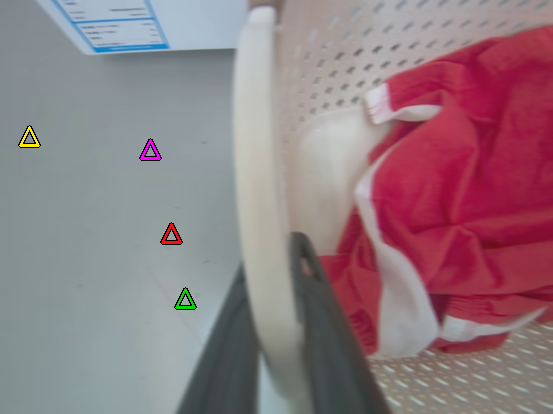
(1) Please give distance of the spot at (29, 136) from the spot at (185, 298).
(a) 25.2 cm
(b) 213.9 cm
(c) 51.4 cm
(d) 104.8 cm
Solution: a
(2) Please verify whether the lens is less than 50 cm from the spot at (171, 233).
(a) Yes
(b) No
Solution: a
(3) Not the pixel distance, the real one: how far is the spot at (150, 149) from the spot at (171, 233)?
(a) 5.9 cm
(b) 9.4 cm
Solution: b
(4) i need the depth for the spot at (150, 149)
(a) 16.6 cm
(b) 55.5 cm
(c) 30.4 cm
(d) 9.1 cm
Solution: c
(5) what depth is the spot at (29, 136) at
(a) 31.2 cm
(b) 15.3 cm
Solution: a
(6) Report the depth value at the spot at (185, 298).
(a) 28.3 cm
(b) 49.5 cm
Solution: a
